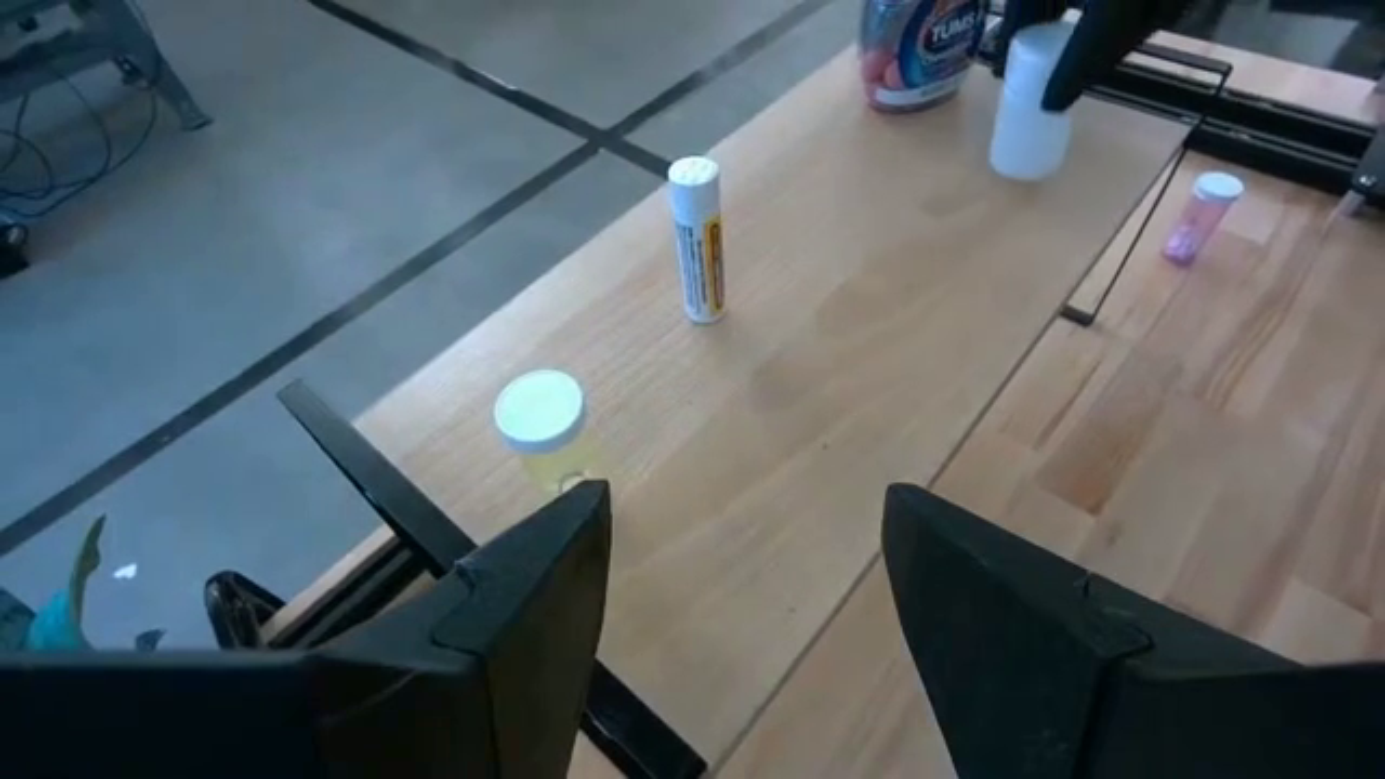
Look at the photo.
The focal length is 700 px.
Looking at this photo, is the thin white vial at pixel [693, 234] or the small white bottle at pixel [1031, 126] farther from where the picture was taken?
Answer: the small white bottle
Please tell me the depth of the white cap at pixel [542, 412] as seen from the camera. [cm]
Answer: 20.6 centimetres
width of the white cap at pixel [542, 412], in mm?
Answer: 28 millimetres
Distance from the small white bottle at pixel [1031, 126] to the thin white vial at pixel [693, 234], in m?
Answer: 0.177 metres
